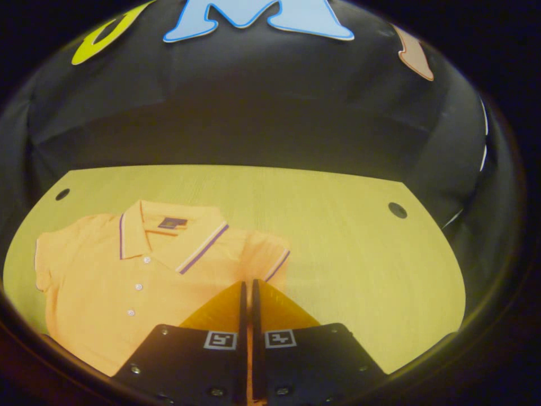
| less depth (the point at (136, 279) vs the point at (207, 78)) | point at (136, 279) |
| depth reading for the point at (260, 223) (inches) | 10.3 |
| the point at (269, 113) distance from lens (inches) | 11.9 |
